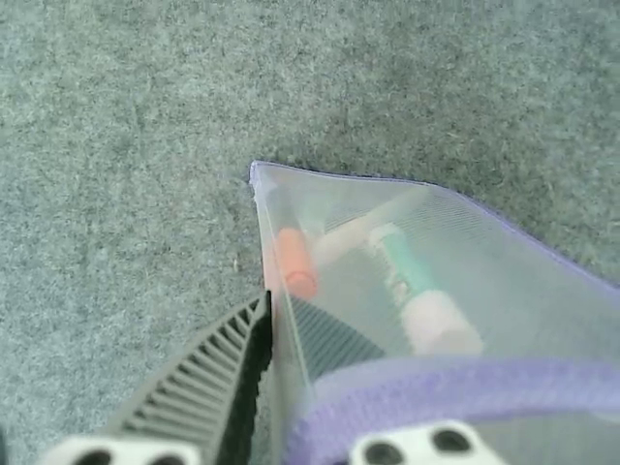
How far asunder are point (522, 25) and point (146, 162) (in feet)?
0.831

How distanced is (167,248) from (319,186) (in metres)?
0.099

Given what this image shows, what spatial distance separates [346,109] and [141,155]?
4.97 inches

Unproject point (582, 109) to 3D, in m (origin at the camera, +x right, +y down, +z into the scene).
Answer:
(0.182, -0.082, 0.291)

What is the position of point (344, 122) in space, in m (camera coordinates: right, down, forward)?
(0.022, -0.069, 0.273)

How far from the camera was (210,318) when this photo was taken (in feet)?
0.873

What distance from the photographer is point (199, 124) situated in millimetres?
262

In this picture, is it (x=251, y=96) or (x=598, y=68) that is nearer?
(x=251, y=96)

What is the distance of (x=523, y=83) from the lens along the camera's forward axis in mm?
286

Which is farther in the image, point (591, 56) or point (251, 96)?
point (591, 56)

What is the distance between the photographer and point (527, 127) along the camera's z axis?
286 mm

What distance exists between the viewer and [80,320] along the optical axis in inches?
10.15

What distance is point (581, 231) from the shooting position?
0.291 metres

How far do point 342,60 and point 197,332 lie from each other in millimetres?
189

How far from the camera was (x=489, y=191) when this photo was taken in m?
0.284

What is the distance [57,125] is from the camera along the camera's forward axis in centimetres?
25.3
